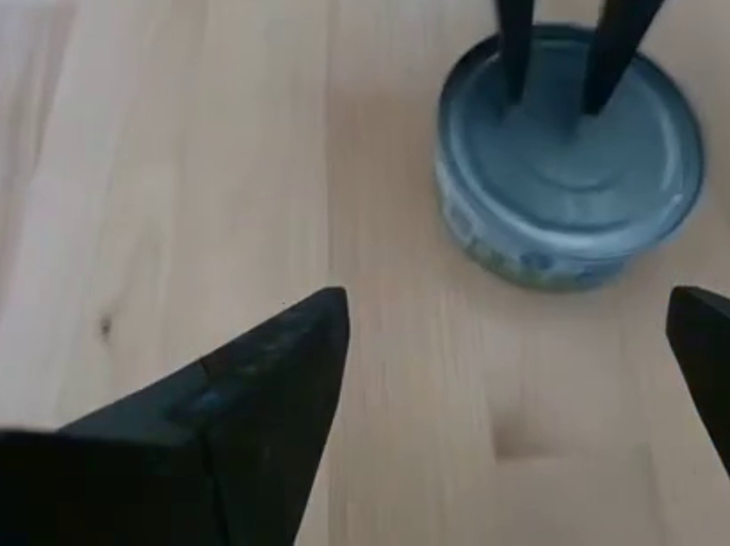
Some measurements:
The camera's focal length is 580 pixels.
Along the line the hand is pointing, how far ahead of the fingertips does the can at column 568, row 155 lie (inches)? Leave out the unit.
2.9
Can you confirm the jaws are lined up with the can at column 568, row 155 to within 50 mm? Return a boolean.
true
